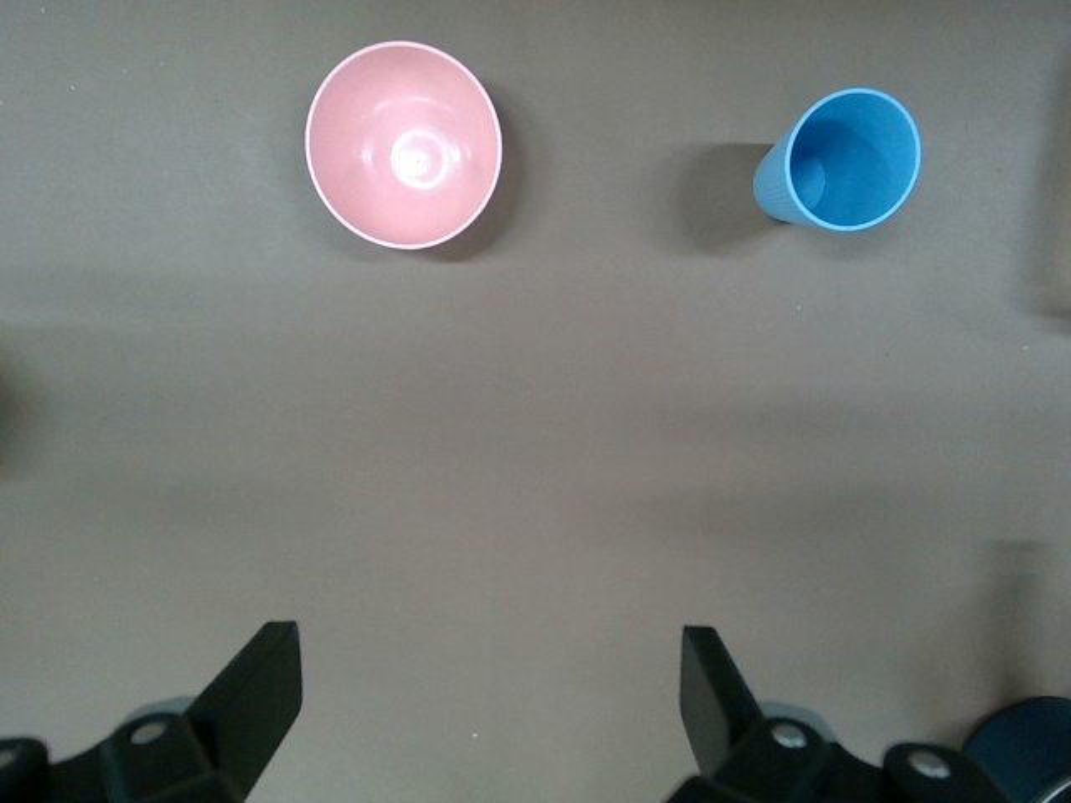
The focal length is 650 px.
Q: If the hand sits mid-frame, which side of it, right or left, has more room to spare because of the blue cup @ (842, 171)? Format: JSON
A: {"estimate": "left"}
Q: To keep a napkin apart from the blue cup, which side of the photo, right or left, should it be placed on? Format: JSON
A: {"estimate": "left"}
